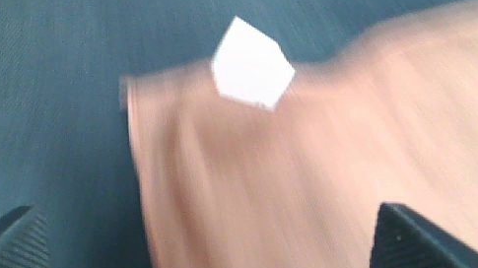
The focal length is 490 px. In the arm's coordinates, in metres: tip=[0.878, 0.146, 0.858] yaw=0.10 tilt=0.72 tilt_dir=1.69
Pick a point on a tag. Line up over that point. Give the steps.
Tag: pixel (251, 65)
Spot straight below the gripper: (207, 264)
Offset right in the image ~ 0.024 m
Offset up in the image ~ 0.105 m
Image right, in the arm's axes = (cos(yaw), sin(yaw)) = (cos(0.10), sin(0.10)) = (0.995, 0.100)
Image up, in the arm's axes = (-sin(yaw), cos(yaw)) = (-0.100, 0.995)
Move = offset right * image right + offset up * image up = 0.024 * (0.995, 0.100) + 0.105 * (-0.100, 0.995) = (0.013, 0.107) m
New position = tip + move = (0.878, 0.146) + (0.013, 0.107) = (0.891, 0.253) m
Distance to move = sqrt(0.013**2 + 0.107**2) = 0.108 m
Lined up before moving (within 0.02 m)? 0.108 >= 0.02, so no
